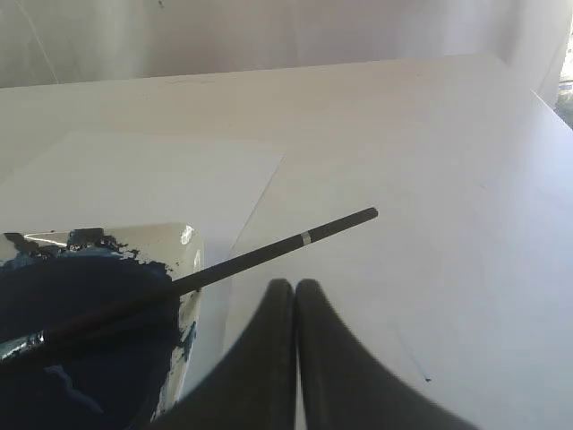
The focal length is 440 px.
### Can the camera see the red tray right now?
Nope

### The distance from the gripper fingertips to the tray at column 183, row 246 is what (m)? Number only. Don't guess: give "skip" if it isn't shown.
0.255

### Locate the paper with one point. Don't guess: give "skip" if it isn't shown.
column 153, row 179

